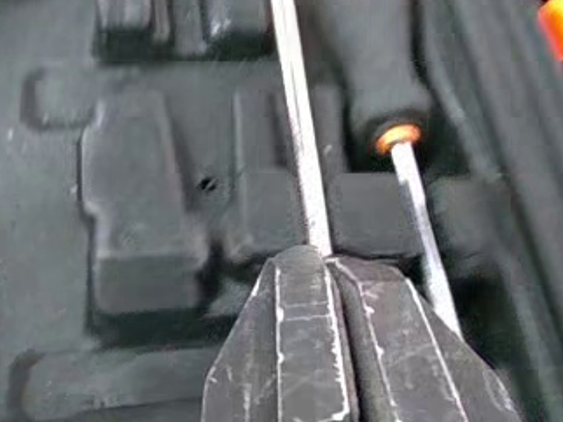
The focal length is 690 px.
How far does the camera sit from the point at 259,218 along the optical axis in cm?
13.6

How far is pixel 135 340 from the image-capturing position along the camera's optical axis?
13.6cm

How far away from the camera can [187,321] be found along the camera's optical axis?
5.24 inches

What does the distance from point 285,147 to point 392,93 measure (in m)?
0.027

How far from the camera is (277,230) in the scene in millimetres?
135

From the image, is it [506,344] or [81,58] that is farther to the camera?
[81,58]

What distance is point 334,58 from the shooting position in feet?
0.546

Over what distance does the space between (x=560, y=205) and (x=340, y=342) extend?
81mm

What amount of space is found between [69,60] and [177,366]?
86 mm

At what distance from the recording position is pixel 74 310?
140mm

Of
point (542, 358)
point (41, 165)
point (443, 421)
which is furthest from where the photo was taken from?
point (41, 165)

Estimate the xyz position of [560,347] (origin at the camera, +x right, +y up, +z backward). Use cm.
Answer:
(5.2, -2.6, -12.8)

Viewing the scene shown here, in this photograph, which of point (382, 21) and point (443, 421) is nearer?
point (443, 421)

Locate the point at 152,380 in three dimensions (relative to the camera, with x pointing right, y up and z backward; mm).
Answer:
(-25, -33, -133)

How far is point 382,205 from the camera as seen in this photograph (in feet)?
0.462

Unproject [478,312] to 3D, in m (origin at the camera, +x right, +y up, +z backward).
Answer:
(0.040, -0.021, -0.140)

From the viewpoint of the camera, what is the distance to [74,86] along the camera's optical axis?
0.563 ft

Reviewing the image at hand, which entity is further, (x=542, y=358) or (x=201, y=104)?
(x=201, y=104)

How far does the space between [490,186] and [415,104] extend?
2.5 cm

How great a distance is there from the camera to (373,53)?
0.531 feet

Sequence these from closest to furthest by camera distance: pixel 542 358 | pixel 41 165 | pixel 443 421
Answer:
1. pixel 443 421
2. pixel 542 358
3. pixel 41 165

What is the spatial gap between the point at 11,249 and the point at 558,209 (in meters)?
0.114

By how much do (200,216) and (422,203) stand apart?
47mm
